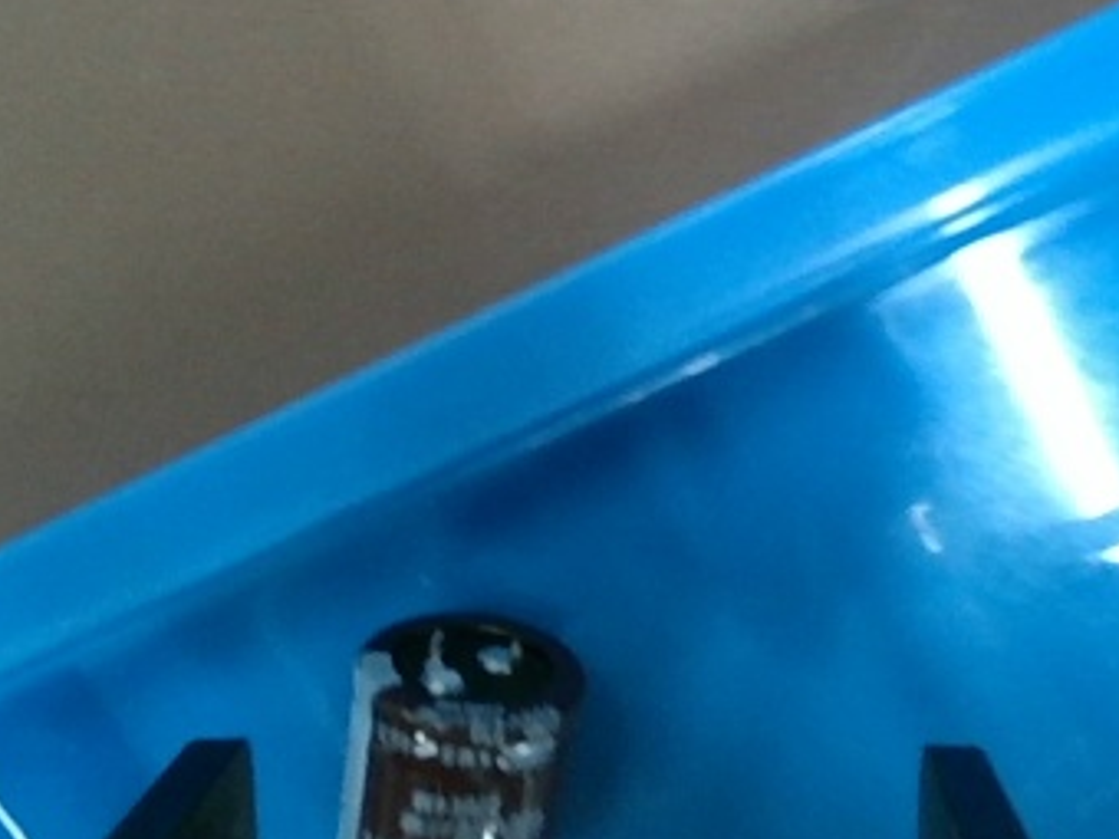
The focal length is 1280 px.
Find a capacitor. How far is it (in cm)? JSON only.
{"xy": [452, 820], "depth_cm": 16.0}
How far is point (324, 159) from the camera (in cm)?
16.9
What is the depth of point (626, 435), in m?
0.17
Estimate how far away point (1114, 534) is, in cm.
17.8
